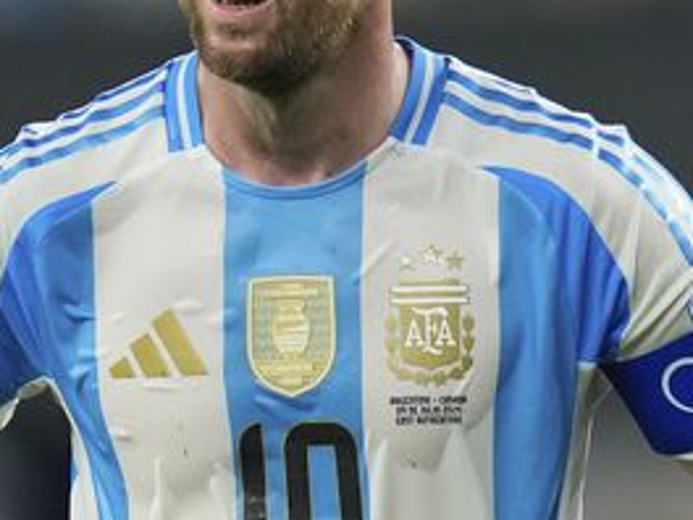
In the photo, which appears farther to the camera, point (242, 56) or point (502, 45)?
point (502, 45)

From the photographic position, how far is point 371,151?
28.5ft

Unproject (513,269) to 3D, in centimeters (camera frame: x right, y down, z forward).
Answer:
(20, 1, 856)

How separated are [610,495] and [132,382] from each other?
810 inches

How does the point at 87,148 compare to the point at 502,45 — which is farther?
the point at 502,45

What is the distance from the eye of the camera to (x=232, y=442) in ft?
28.3

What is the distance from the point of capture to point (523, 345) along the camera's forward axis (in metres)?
8.55

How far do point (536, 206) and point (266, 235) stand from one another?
0.33 meters

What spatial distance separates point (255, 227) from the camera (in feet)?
28.4

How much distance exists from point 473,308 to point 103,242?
0.50m

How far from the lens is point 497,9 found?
84.8 ft

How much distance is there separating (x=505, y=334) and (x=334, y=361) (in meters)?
0.21

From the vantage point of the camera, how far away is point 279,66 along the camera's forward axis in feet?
27.5

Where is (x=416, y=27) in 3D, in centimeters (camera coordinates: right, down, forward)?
(25, -83, 2575)

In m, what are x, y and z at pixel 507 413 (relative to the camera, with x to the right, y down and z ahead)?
(0.19, 0.18, 8.57)

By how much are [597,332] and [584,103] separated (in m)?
17.5

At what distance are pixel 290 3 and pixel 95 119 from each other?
69cm

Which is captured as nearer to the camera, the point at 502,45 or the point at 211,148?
the point at 211,148

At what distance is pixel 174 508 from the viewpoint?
8.68 metres

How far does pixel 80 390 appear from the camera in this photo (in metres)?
8.83

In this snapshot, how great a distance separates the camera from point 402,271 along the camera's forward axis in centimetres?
860
